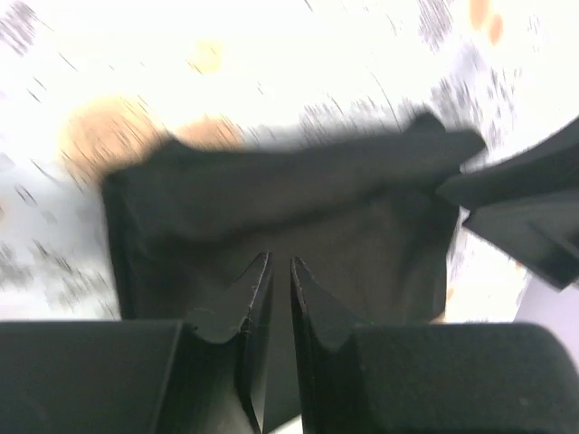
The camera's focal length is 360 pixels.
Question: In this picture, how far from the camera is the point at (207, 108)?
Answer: 16 cm

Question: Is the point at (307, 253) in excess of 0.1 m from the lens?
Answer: yes

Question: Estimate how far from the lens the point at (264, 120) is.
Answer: 18 cm

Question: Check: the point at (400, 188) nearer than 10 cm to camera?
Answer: no

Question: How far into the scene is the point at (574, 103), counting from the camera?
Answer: 49 cm

